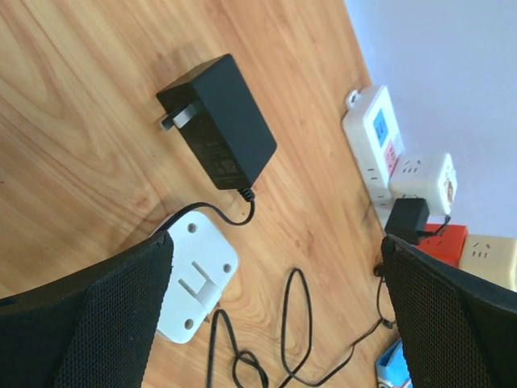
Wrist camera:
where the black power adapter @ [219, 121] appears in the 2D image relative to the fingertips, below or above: Above.
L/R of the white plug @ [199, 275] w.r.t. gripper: Left.
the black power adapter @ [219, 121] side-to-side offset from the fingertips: Left by 3.4 centimetres.
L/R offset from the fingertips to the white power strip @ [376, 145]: Right by 10.6 centimetres.
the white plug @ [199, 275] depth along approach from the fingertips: 1.4 centimetres.
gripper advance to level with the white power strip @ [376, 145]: 20.9 centimetres.
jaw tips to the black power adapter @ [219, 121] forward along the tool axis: 8.0 centimetres.
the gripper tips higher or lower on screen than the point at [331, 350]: Higher.
